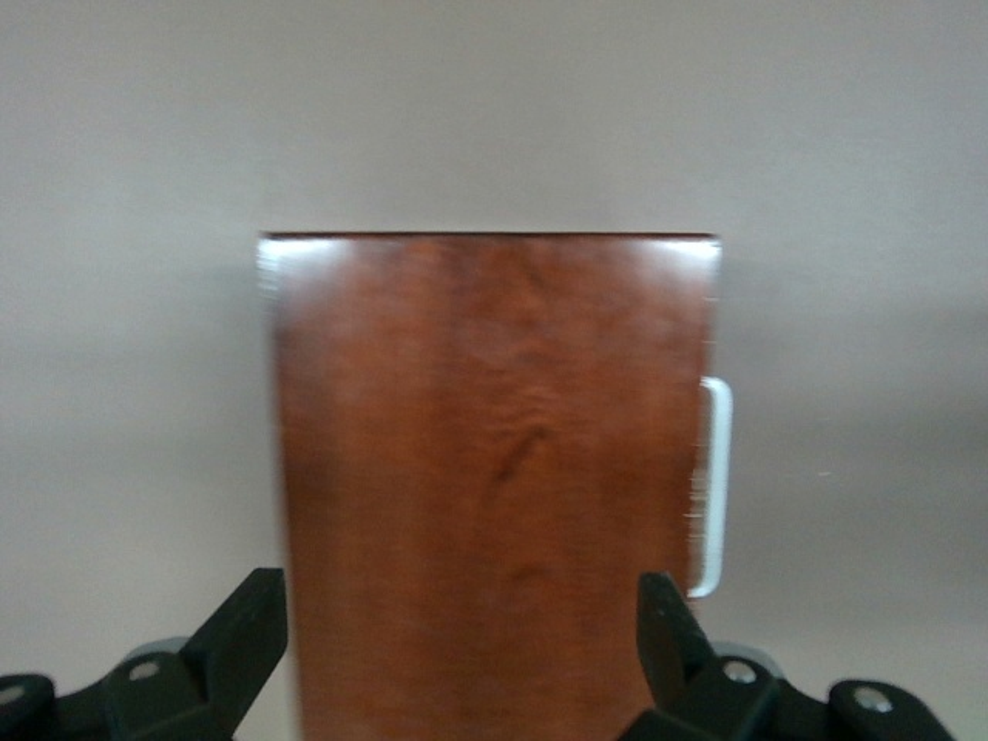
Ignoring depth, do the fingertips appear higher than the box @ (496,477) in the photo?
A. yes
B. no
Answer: B
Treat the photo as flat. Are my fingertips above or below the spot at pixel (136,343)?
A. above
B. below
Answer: B
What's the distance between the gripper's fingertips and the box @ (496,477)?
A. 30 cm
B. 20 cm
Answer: B
